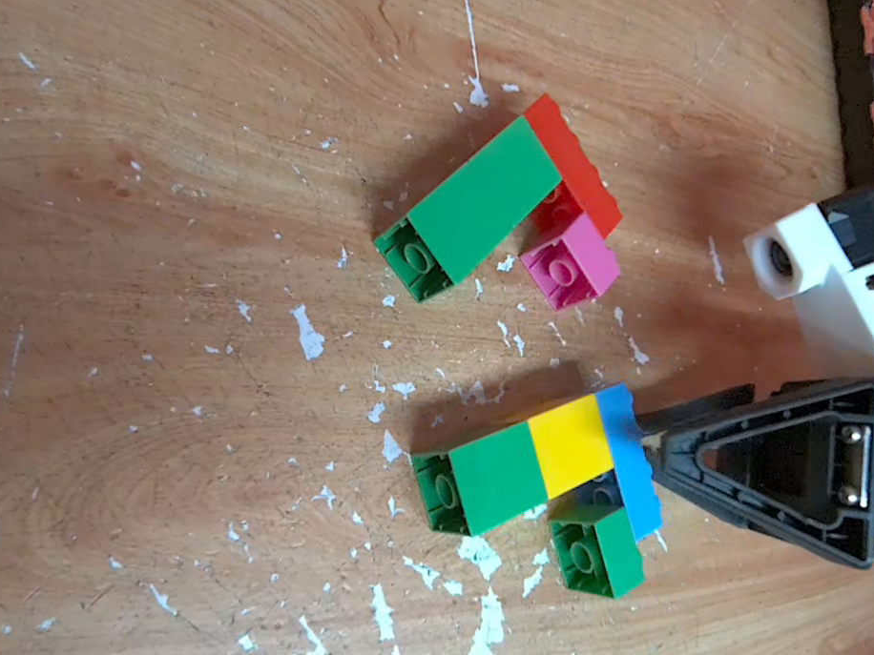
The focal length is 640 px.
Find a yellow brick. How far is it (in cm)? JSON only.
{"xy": [569, 429], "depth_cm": 26.1}
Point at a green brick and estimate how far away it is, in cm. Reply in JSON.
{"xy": [593, 543], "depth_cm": 27.4}
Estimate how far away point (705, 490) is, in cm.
25.3
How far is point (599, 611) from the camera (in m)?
0.300
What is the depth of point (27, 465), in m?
0.194
